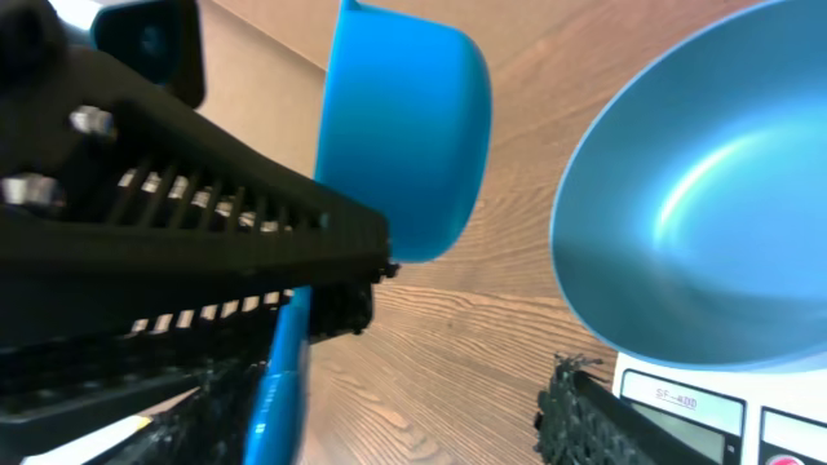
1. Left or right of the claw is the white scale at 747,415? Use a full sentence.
Aligning the TCP with the white scale at 747,415 requires a shift to the right.
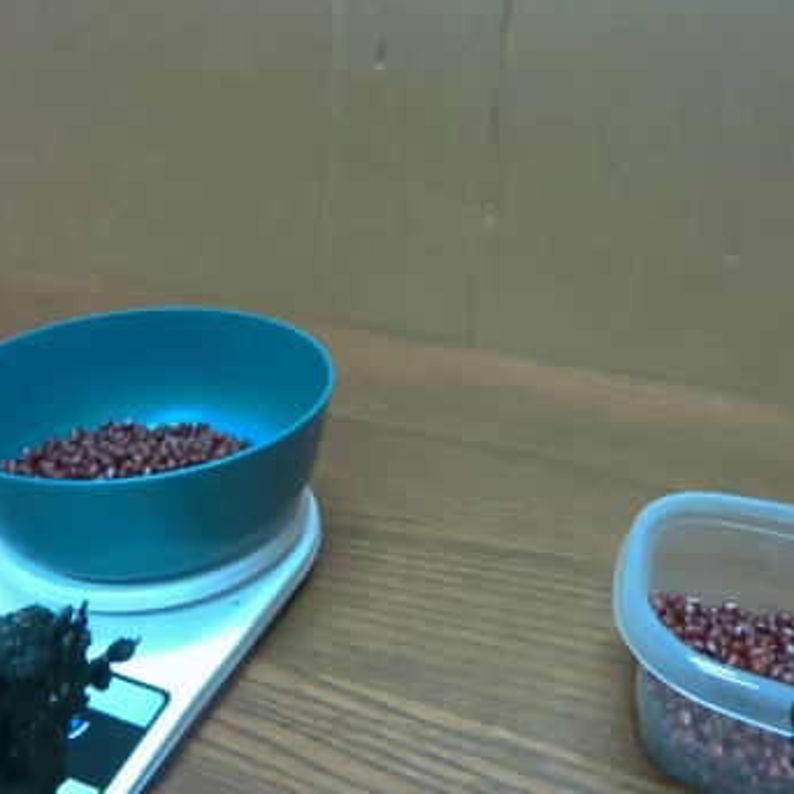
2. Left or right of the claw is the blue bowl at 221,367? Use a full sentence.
Aligning the TCP with the blue bowl at 221,367 requires a shift to the left.
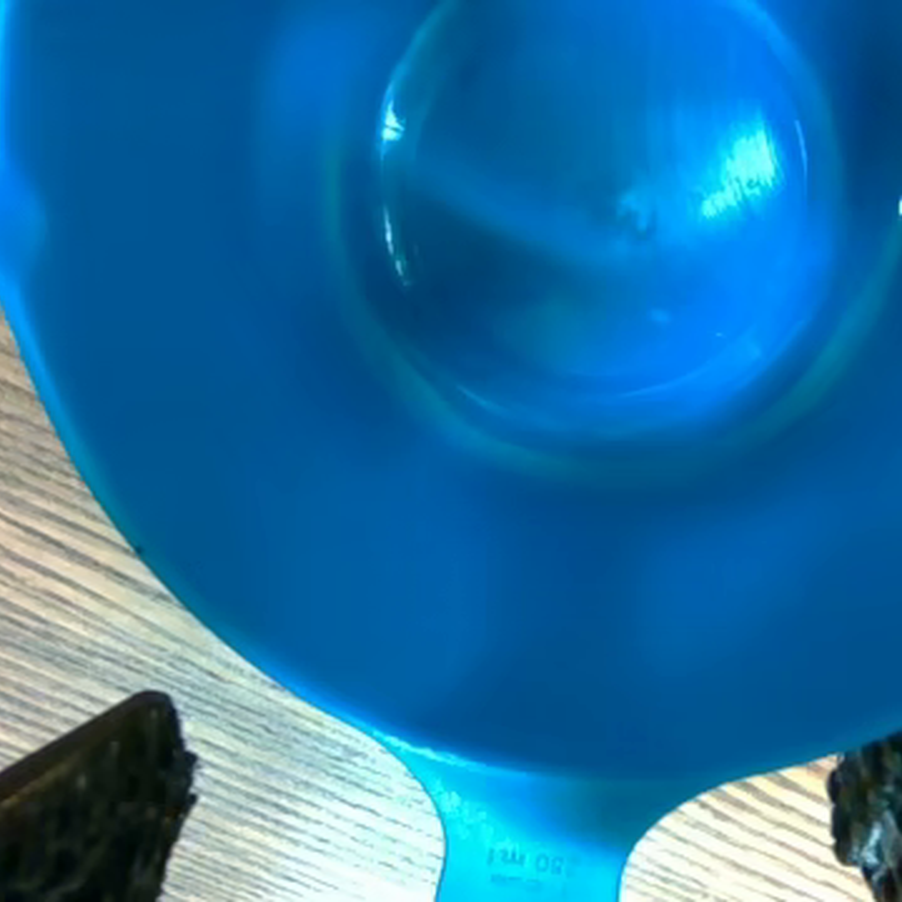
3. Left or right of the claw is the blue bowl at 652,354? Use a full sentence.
Aligning the TCP with the blue bowl at 652,354 requires a shift to the right.
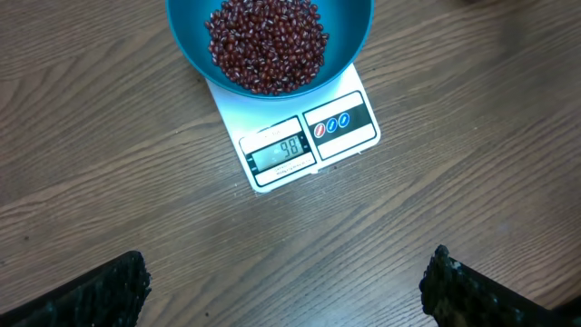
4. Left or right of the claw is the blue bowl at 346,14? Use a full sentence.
Aligning the TCP with the blue bowl at 346,14 requires a shift to the right.
